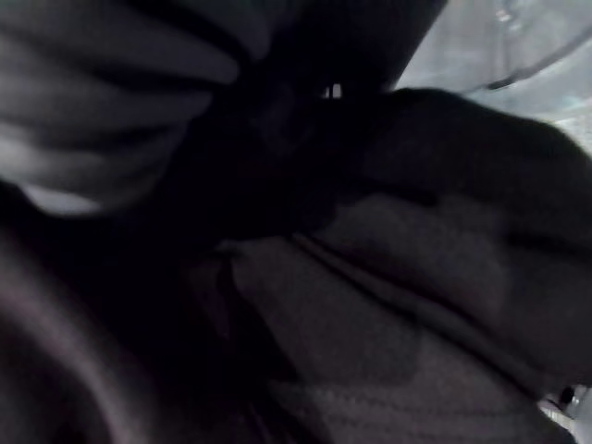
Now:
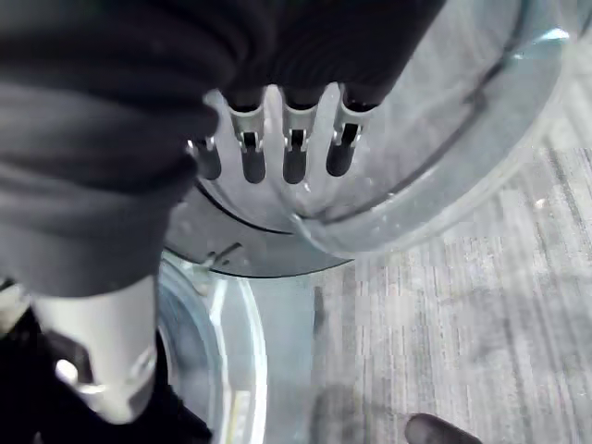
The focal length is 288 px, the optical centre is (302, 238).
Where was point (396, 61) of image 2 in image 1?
on the gripper
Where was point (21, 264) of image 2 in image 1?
out of view
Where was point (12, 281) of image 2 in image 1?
out of view
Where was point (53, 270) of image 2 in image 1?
out of view
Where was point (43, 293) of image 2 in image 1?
out of view
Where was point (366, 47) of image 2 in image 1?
on the gripper
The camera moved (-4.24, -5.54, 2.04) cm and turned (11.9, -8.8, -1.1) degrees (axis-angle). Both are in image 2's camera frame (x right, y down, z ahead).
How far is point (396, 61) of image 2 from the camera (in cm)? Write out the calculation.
Match in image 1: it moves with the camera, so can't triangulate
Estimated depth ≈ 5.6 cm
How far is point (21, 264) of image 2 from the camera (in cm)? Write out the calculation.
Match in image 1: out of view, so can't triangulate
Estimated depth ≈ 44.7 cm
